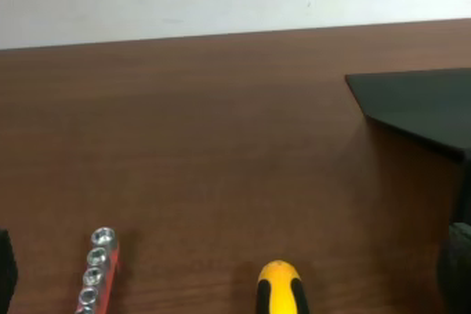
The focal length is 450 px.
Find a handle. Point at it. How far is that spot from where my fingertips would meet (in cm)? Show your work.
Where the fingertips would meet: pixel (224, 250), depth ≈ 9.5 cm
Handle: pixel (281, 303), depth ≈ 23.4 cm
Ahead = object depth − fingertip depth = 23.4 − 9.5 = 13.9 cm
Right of the fingertips ≈ 2.8 cm
Down from the fingertips ≈ 7.7 cm
Total distance = √(ahead² + right² + down²) = √(13.9² + 2.8² + 7.7²) = 16.1 cm
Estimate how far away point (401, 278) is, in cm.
28.0
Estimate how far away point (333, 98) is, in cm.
46.3
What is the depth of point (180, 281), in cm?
28.4
